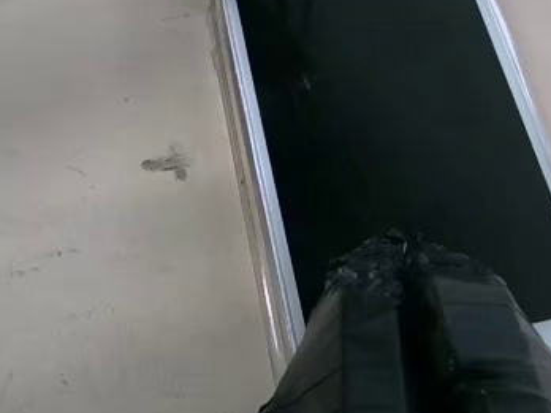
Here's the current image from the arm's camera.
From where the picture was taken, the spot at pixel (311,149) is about 11.6 cm away.
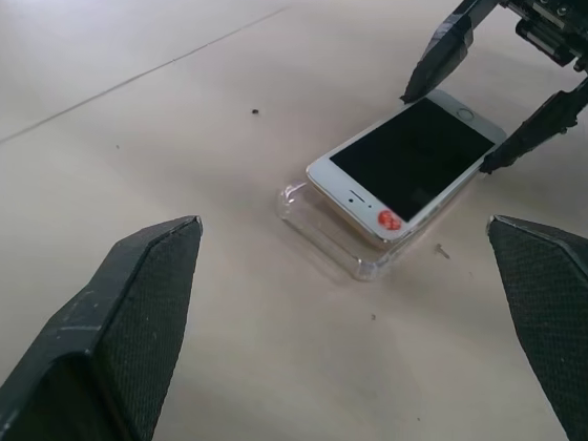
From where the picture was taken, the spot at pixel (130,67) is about 25.0 cm away.
